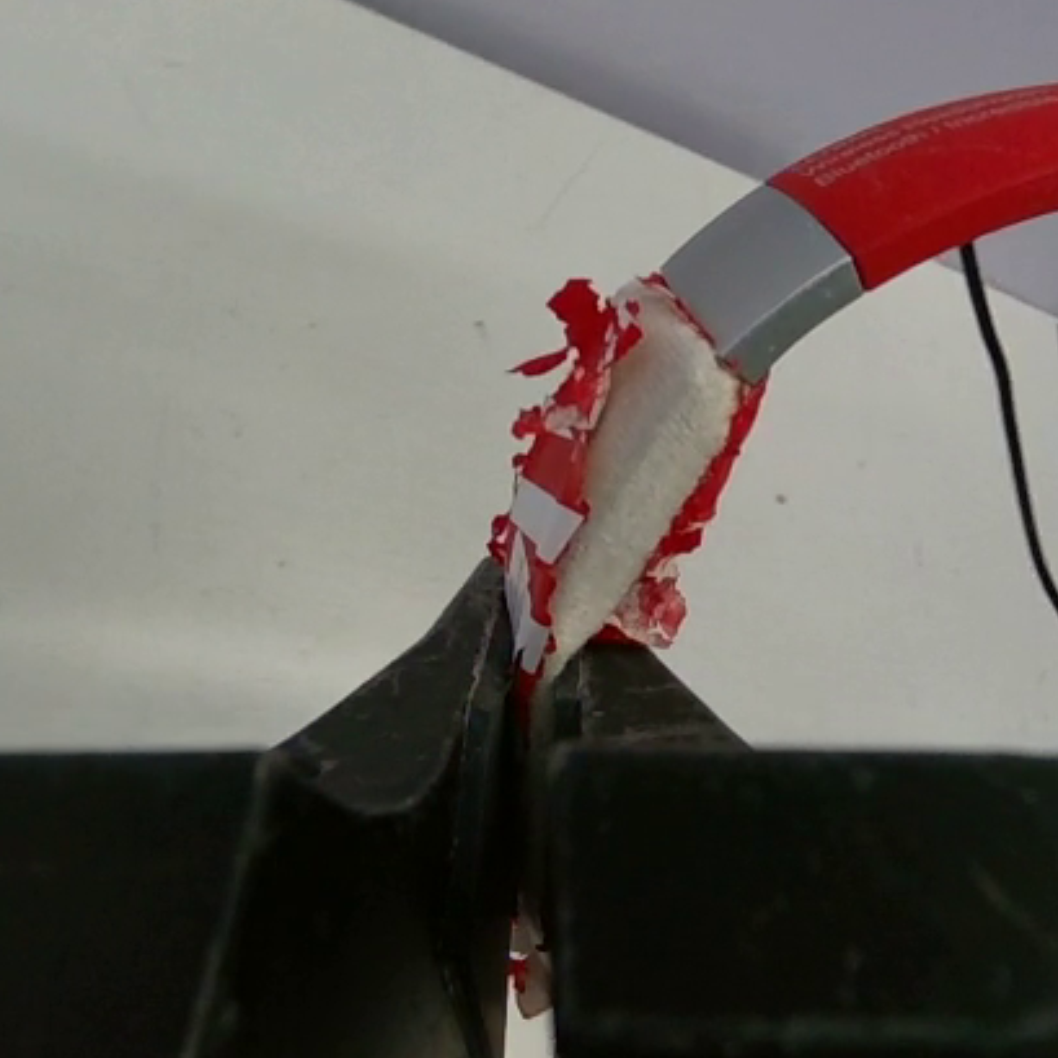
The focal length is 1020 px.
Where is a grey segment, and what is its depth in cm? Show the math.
Location: (759, 278)
Endpoints: (704, 324), (823, 228)
Size in the image = sqrt((823 - 704)^2 + (324 - 228)^2) = 153 px
Actual size ≈ 1.4 cm
Distance from the camera = focal length * actual size / size in the image = 1020 * 1.4 / 153 = 9.3 cm
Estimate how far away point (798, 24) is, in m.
0.544
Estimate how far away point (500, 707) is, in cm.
9.6
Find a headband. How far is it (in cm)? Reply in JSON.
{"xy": [997, 140], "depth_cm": 9.5}
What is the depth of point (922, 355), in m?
0.696
